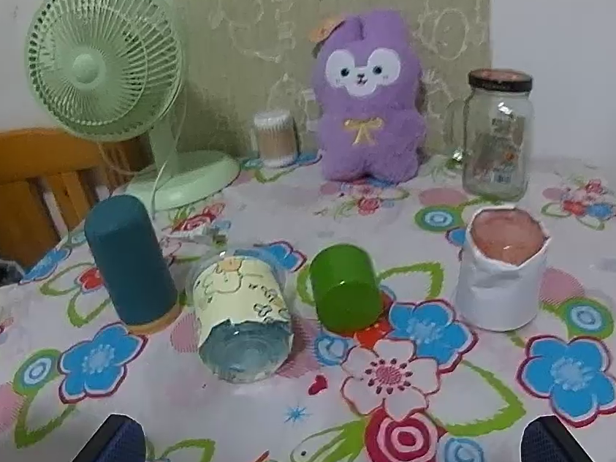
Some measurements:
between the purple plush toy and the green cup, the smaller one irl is the green cup.
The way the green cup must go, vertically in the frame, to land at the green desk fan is up.
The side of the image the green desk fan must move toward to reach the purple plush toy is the right.
